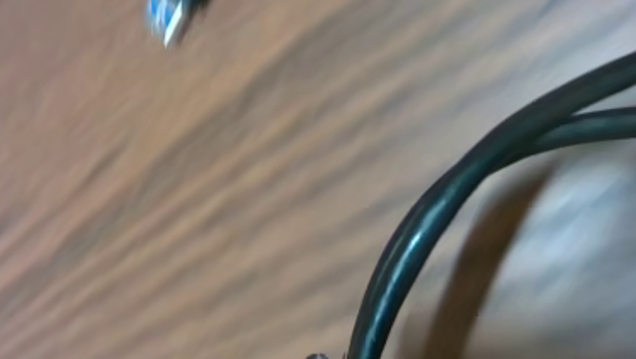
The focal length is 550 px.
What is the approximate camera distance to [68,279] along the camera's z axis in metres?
0.189

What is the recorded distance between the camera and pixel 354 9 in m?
0.131

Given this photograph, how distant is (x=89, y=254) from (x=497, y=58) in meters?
0.140

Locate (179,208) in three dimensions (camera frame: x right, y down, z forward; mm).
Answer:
(-39, 8, 161)

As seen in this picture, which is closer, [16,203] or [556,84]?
[556,84]

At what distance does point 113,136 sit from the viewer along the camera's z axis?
180 millimetres

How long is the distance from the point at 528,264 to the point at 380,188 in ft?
0.120

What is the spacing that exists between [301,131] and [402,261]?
2.27 inches

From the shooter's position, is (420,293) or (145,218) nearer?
(420,293)

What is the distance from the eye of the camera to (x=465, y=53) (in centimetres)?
11.5

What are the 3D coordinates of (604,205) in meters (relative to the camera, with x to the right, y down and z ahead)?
(0.053, 0.005, 0.097)

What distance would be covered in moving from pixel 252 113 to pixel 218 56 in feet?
0.069

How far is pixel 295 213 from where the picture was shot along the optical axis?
0.138 m

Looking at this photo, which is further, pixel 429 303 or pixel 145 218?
pixel 145 218

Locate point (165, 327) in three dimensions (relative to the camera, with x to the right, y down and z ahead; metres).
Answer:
(-0.043, 0.042, 0.161)

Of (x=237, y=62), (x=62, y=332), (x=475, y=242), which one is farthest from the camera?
(x=62, y=332)

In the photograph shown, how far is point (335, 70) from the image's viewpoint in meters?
0.133

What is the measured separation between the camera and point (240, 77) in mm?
151

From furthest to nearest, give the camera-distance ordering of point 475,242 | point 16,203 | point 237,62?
point 16,203 → point 237,62 → point 475,242

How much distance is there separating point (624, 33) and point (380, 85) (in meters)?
0.051

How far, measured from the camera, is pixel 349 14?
13.2 centimetres

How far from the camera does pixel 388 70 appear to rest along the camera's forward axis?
4.91 inches
